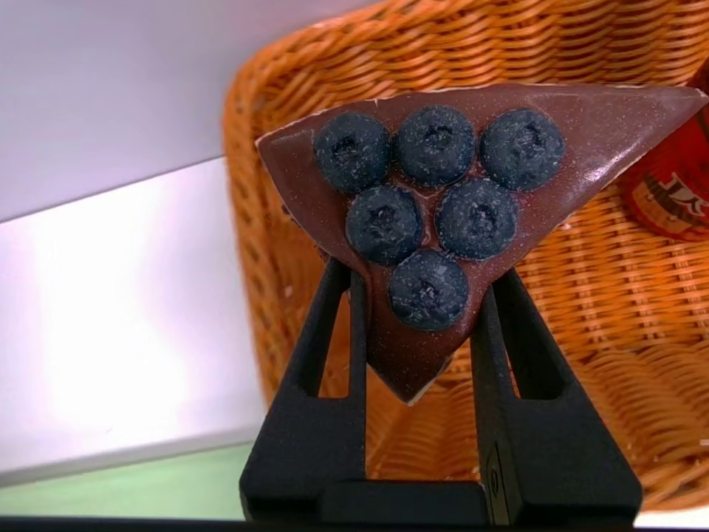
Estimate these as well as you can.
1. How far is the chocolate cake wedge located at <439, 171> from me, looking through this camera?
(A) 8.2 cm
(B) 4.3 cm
A
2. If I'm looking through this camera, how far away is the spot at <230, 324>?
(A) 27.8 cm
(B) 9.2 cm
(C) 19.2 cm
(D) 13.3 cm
A
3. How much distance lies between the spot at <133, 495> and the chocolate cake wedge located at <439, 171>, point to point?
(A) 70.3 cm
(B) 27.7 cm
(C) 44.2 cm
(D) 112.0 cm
B
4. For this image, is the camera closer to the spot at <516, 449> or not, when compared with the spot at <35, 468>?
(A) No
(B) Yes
B
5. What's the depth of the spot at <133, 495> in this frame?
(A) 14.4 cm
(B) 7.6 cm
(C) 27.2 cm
C
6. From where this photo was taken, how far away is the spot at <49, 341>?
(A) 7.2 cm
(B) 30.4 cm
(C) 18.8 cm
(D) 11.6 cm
B
